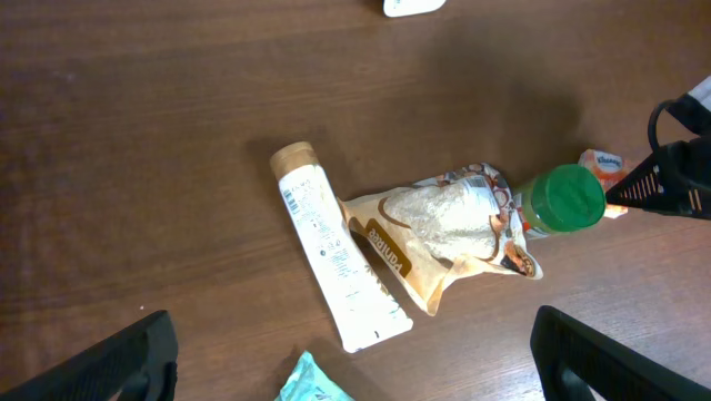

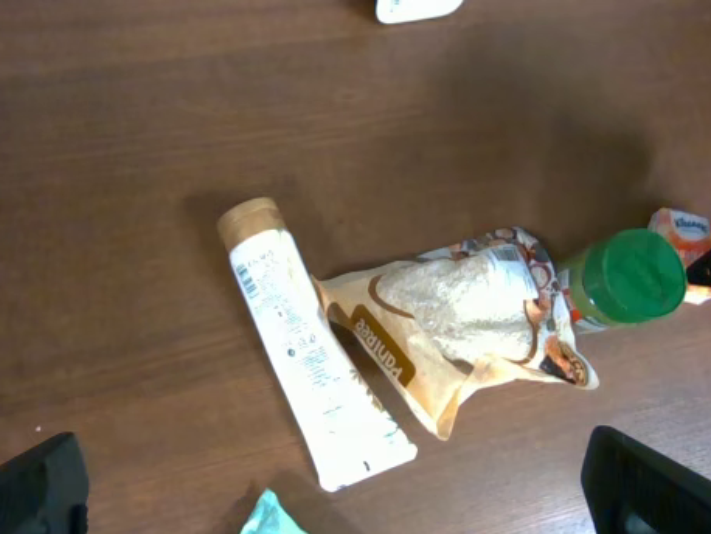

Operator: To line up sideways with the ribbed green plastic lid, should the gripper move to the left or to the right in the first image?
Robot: right
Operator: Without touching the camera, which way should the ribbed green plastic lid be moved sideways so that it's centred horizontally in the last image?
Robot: left
